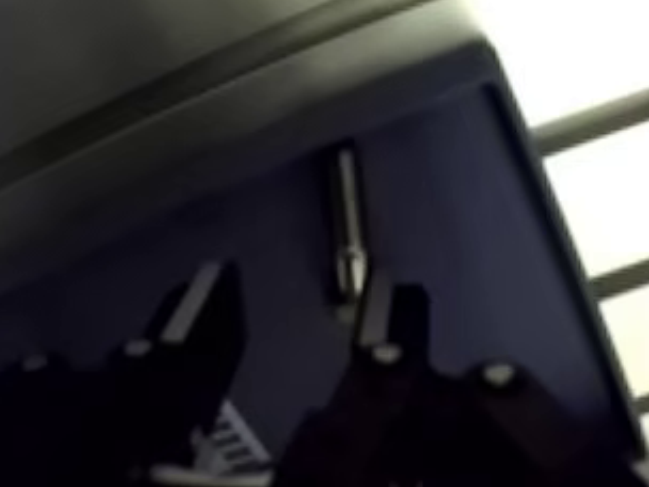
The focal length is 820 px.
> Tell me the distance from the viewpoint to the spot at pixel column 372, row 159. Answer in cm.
Around 20.9 cm
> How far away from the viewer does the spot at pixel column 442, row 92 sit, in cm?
Around 17.5 cm
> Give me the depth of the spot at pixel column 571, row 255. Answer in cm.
Around 19.1 cm
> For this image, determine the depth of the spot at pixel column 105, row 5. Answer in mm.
Around 203 mm
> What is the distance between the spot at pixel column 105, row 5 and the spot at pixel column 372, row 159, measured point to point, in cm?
Around 8.2 cm
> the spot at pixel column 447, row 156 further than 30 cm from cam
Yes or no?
No
